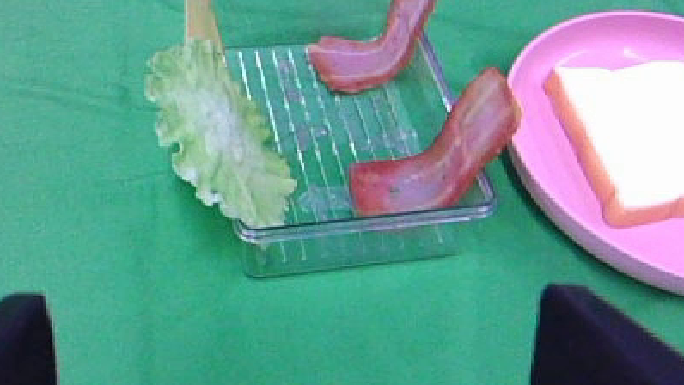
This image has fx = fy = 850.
Q1. Scanning the photo from its right edge to its left, does the centre come after or before the lettuce?
A1. before

Q2. Looking at a transparency of this image from the side where it reads correctly, is the lettuce to the left or right?
A2. left

